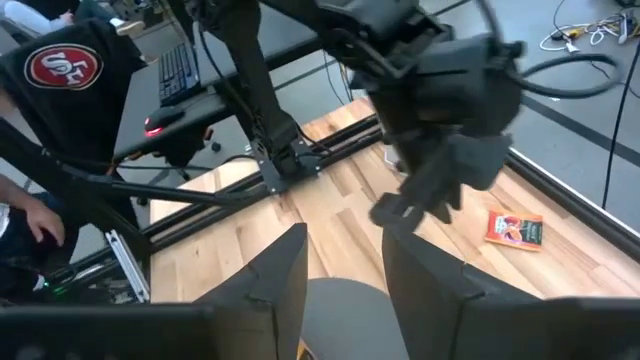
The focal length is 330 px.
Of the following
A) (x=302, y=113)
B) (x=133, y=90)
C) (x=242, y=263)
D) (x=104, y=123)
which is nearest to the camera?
(x=242, y=263)

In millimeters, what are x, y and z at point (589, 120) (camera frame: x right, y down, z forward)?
(1390, -312, 1636)

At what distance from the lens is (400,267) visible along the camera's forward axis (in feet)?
0.293

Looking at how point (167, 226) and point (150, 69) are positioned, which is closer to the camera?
point (167, 226)

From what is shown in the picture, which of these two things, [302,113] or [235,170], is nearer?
[235,170]

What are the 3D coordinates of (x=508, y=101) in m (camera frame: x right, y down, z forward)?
(0.153, -0.064, 0.257)

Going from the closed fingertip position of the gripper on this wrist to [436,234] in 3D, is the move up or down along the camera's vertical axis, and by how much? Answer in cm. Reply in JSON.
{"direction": "down", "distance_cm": 7.2}

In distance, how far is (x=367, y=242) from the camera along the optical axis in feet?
1.899

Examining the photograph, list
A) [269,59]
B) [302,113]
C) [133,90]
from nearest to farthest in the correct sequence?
[269,59]
[133,90]
[302,113]

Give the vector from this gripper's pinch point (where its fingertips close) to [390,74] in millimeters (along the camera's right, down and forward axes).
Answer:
(51, -108, 160)

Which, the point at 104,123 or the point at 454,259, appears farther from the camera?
the point at 104,123

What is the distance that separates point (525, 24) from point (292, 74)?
1851 mm

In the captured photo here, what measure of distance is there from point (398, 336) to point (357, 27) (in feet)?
1.333

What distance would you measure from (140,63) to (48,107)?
44.3cm

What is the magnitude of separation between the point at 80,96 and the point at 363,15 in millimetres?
1619

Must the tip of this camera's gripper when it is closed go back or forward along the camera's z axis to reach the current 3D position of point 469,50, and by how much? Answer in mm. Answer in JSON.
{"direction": "forward", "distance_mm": 126}

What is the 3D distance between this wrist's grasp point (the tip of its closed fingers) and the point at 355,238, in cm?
49.2

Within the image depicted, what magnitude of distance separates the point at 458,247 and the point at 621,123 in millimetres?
1679

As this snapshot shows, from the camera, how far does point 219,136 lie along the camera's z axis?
2.378 metres

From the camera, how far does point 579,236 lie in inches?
18.97

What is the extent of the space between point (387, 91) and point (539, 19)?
2878 mm

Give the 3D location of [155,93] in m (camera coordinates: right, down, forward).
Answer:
(-0.544, -0.297, 1.086)

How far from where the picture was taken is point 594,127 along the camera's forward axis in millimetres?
1597

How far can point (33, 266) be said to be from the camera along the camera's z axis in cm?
68.3

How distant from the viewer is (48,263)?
0.742 metres

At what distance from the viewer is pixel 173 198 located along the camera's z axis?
25.05 inches

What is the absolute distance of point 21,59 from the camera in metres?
1.295
